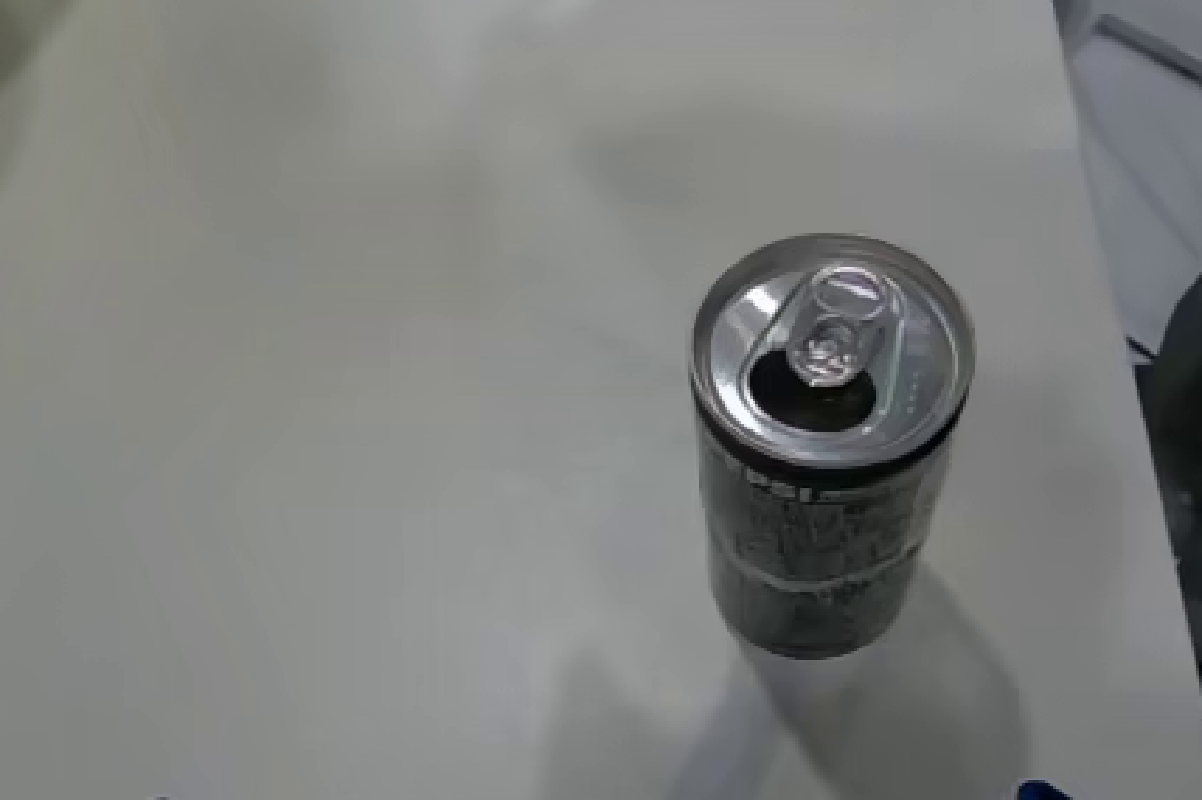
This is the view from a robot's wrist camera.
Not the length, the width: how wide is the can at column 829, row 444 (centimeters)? 4.6
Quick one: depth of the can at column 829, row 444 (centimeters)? 19.7
